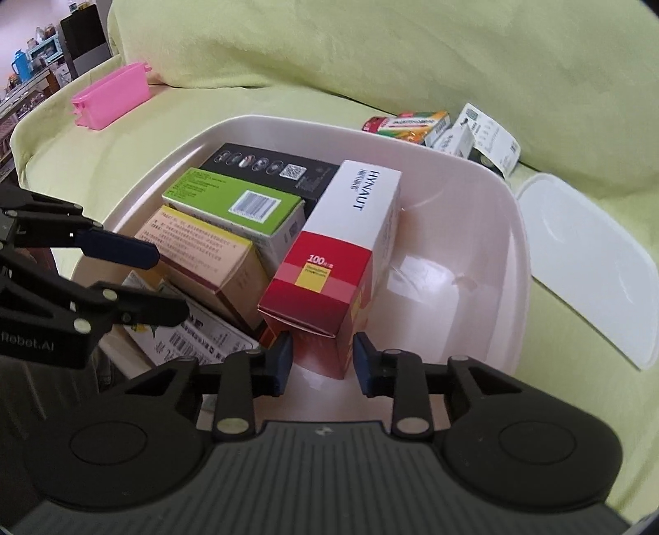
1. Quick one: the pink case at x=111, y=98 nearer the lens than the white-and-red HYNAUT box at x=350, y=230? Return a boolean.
False
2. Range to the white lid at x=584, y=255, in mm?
Its depth is about 274 millimeters.
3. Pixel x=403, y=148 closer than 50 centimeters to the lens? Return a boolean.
True
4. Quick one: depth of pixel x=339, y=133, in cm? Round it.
23 centimeters, roughly.
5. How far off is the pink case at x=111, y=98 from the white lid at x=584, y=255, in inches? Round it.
They're about 42 inches apart.
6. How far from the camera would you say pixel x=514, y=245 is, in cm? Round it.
16 centimeters from the camera.
